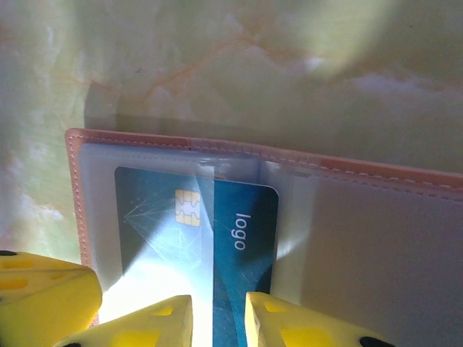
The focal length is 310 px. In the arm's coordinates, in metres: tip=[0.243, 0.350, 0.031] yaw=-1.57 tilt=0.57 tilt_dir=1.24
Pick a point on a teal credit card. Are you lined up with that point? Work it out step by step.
Teal credit card: at (196, 224)
Going straight down, the gripper lands at: (231, 295)
Gap right in the picture: about -0.011 m
Gap up in the picture: about 0.023 m
Picture right, in the arm's axes = (cos(yaw), sin(yaw)) = (cos(-1.57), sin(-1.57)) = (0.001, -1.000)
Picture up, in the arm's axes = (-sin(yaw), cos(yaw)) = (1.000, 0.001)
Move = gap right * picture right + gap up * picture up = -0.011 * (0.001, -1.000) + 0.023 * (1.000, 0.001) = (0.023, 0.011) m
New position = tip + move = (0.243, 0.350) + (0.023, 0.011) = (0.266, 0.361) m
Distance to move = sqrt(0.023^2 + 0.011^2) = 0.025 m
Lined up (within 0.02 m)? 0.025 >= 0.02, so no
